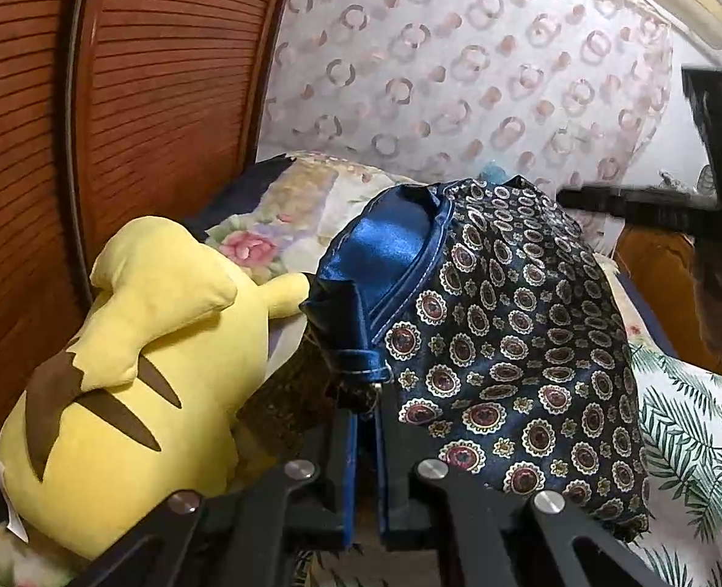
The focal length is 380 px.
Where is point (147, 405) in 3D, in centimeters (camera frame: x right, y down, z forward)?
(-17.3, 9.0, 26.0)

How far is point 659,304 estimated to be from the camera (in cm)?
151.6

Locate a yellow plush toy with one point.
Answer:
(125,368)

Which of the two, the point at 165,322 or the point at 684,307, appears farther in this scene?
the point at 684,307

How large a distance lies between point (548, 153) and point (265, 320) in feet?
6.36

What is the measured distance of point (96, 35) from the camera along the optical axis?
328mm

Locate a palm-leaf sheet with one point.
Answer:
(706,441)

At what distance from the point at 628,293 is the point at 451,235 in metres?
1.41

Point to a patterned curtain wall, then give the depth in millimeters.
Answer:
(463, 43), 1539 millimeters

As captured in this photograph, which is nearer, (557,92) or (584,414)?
(584,414)

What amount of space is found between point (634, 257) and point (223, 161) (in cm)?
219.8

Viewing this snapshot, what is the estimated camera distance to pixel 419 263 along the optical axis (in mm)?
151

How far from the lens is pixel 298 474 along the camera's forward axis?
75 mm

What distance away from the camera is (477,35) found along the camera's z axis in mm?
1500

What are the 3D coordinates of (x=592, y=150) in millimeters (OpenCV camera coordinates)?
(1291, -803, 1706)

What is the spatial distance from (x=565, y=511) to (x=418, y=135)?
2002mm

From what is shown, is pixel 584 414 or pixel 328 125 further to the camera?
pixel 328 125

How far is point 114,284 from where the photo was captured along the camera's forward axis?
11.56 inches

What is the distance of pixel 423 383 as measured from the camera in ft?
0.42

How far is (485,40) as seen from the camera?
1.51 m
